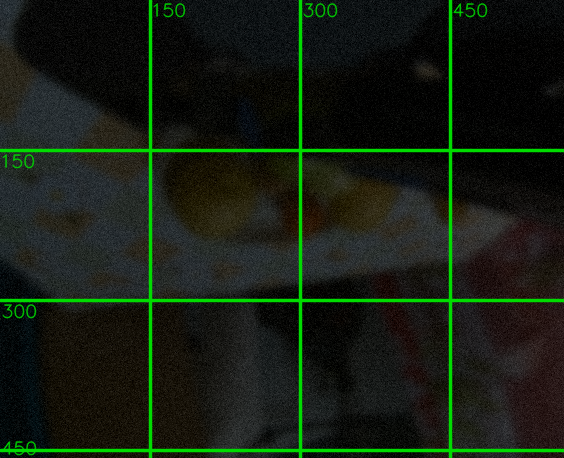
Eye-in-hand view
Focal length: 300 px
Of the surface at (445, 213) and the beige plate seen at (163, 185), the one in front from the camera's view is the beige plate seen at (163, 185).
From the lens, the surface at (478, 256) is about 920 mm away.
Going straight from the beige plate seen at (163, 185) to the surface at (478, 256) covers 1088 mm.
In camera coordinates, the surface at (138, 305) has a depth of 550 mm.
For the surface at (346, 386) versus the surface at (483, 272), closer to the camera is the surface at (483, 272).
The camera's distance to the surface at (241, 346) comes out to 760 mm.
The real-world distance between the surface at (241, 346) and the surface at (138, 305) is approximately 321 mm.
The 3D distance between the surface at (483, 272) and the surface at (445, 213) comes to 805 mm.
